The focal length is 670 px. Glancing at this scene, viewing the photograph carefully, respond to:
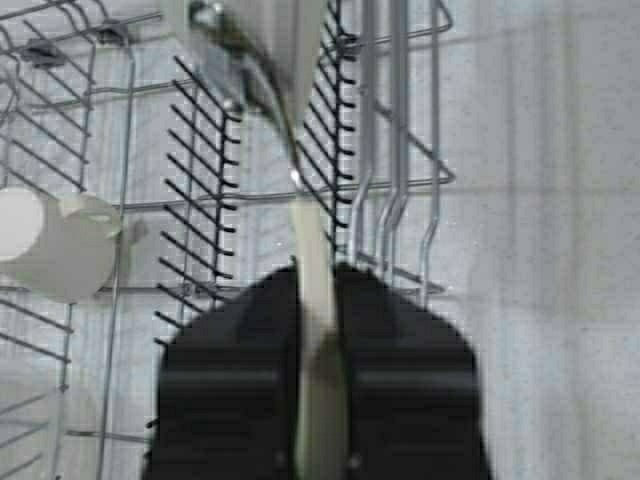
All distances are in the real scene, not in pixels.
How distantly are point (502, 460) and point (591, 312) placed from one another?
10.4 cm

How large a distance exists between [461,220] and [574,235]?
7.2 centimetres

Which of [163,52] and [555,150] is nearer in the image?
[555,150]

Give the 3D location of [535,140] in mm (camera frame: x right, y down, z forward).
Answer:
(139, -77, 428)

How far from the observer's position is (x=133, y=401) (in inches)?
21.41

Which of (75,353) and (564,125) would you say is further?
(75,353)

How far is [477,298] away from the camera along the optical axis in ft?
1.399

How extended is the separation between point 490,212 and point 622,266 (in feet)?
0.285

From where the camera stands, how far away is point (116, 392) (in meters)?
0.553

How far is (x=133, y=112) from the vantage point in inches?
23.18

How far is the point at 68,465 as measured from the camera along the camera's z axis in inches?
22.20

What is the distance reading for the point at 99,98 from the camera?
61.2 cm

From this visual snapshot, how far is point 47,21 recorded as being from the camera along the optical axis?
2.097 ft

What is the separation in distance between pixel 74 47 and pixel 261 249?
292 millimetres

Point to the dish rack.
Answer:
(389,190)

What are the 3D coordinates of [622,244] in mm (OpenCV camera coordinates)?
(178, -9, 392)

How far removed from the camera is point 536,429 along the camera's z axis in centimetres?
39.5
